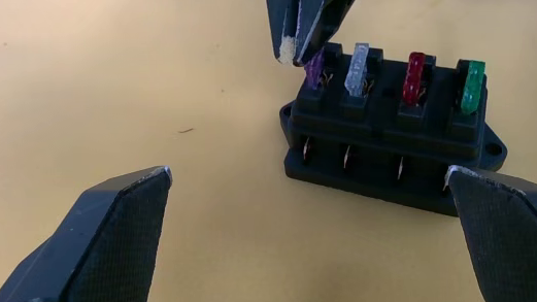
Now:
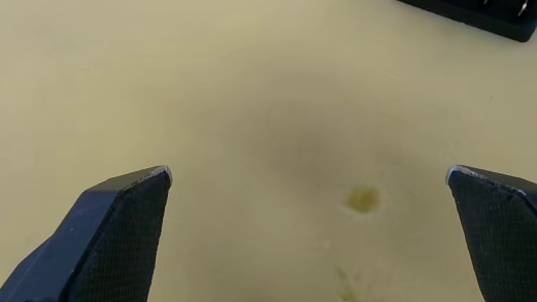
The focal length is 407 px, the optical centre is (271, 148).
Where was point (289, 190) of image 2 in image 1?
out of view
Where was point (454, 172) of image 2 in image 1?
on the gripper
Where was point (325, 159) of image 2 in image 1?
out of view
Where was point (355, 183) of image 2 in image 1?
out of view
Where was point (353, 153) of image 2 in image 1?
out of view
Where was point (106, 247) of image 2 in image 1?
on the gripper
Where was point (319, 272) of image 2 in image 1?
out of view
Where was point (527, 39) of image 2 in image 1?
hidden
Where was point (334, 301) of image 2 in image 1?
out of view
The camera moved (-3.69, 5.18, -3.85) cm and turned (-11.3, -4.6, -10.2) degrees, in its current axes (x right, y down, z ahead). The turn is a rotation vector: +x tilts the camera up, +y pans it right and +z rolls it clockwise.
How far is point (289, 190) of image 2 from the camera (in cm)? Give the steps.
Same point in image 1: out of view, so can't triangulate
Estimated depth ≈ 14.2 cm
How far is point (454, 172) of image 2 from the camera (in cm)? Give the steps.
Same point in image 1: it moves with the camera, so can't triangulate
Estimated depth ≈ 10.1 cm
